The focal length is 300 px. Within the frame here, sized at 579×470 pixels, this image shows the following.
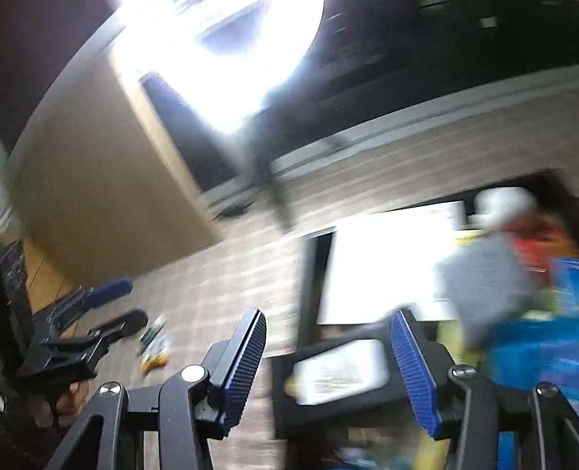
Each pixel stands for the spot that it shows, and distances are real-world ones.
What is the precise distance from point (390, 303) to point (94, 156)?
0.56 metres

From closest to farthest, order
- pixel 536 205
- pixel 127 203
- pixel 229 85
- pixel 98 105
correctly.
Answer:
pixel 536 205, pixel 229 85, pixel 98 105, pixel 127 203

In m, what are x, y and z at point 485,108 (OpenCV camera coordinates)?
(0.352, -0.238, 0.427)

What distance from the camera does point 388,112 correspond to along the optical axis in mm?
516

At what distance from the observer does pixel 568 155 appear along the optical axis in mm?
275

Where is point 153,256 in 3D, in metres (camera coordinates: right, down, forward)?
(-0.287, 0.045, 0.586)

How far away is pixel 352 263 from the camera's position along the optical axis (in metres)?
0.28

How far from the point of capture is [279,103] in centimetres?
51.8

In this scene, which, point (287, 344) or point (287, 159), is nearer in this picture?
point (287, 344)

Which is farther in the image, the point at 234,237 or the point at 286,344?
the point at 234,237

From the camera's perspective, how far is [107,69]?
37.7 cm

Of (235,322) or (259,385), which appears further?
(235,322)

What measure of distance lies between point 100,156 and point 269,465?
0.55 m

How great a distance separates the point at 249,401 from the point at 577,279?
13.66 inches

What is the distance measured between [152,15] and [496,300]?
53.3 centimetres

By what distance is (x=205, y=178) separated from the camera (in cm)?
63.5

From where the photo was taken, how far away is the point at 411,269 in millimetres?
239

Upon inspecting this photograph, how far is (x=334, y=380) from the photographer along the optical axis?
0.677 feet

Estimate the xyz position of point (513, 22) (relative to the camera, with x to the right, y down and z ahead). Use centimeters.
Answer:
(40.5, -41.2, 33.6)

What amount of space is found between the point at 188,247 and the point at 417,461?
0.51 metres

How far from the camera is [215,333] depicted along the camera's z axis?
39.5 centimetres

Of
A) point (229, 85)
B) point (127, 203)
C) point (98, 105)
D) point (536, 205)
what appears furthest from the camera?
point (127, 203)
